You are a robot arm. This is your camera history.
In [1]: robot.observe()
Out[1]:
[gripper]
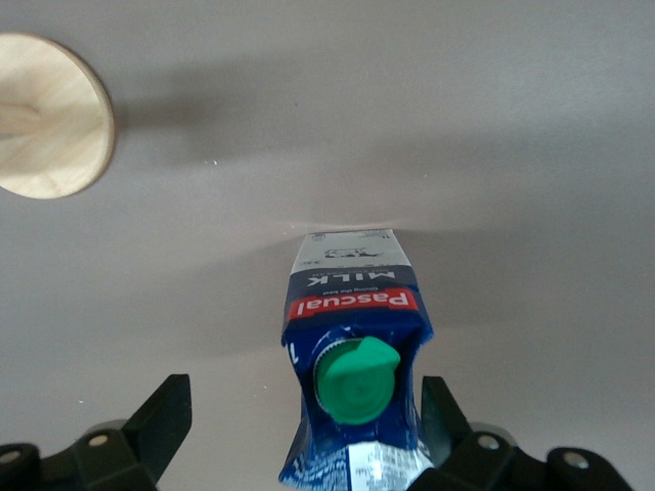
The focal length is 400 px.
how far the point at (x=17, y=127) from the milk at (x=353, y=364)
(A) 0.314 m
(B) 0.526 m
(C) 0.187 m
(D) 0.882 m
A
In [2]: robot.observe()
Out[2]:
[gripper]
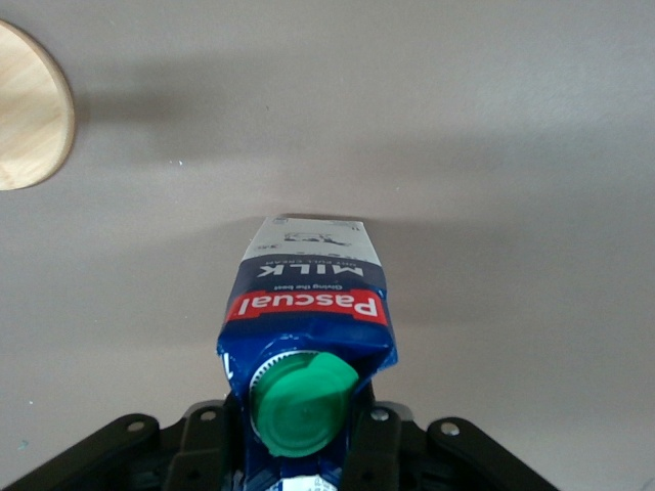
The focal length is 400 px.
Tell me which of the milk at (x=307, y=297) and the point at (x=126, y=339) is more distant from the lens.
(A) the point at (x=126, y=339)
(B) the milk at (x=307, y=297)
A
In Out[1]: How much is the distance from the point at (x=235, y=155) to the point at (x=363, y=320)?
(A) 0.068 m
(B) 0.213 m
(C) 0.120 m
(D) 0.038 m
B
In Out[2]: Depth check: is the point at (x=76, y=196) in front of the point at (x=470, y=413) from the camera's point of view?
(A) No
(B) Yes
B
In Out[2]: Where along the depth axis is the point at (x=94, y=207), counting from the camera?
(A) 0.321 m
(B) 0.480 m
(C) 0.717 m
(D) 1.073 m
A
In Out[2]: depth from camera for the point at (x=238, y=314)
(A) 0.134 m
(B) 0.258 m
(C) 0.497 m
A
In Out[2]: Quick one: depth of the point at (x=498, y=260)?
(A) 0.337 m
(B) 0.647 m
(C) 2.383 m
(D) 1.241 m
A
